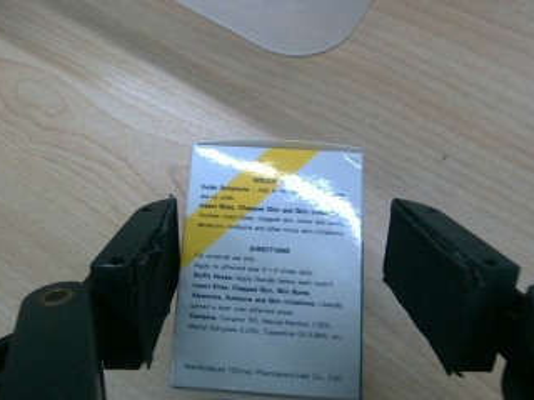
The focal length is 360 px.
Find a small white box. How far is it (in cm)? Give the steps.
Pixel: (267, 337)
Edge pixels: (182, 262), (362, 273)
Span in the image = sqrt((362 - 182)^2 + (273 - 262)^2) = 180 px
Actual span: about 4.2 cm
Distance from the camera = focal length * actual span / span in the image = 360 * 4.2 / 180 = 8.4 cm
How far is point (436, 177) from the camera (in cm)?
13.7
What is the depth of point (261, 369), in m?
0.081
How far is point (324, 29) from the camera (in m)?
0.151
